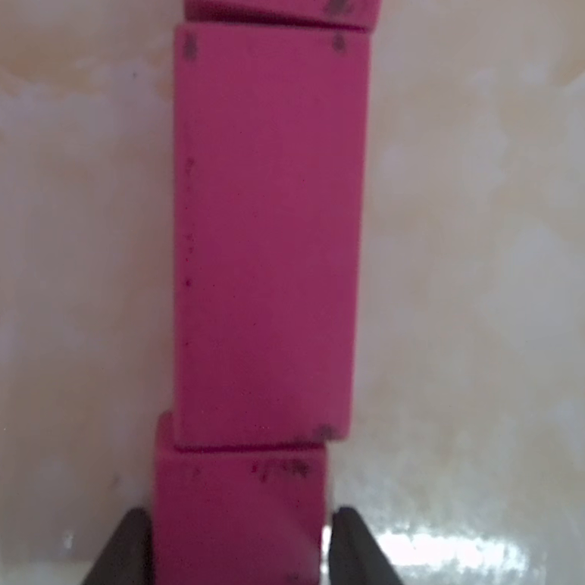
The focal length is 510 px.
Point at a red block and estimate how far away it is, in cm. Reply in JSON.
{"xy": [236, 504], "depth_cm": 7.8}
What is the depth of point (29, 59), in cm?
8.2
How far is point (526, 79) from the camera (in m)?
0.091
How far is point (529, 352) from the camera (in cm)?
9.8
